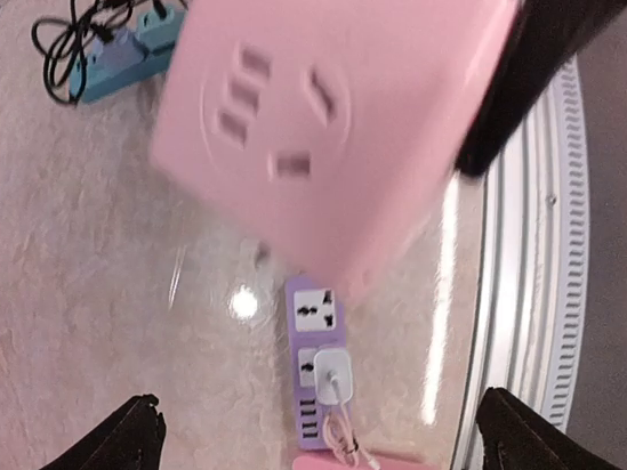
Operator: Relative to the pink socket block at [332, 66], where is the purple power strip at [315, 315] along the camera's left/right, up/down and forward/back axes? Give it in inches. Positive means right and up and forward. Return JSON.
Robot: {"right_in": 0.0, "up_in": -4.1, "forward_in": 11.1}
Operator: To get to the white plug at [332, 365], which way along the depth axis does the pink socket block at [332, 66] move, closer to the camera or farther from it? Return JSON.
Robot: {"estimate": "farther"}
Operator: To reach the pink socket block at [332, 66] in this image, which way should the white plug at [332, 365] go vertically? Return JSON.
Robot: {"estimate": "up"}
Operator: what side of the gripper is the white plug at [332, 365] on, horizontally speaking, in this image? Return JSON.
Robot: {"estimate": "right"}
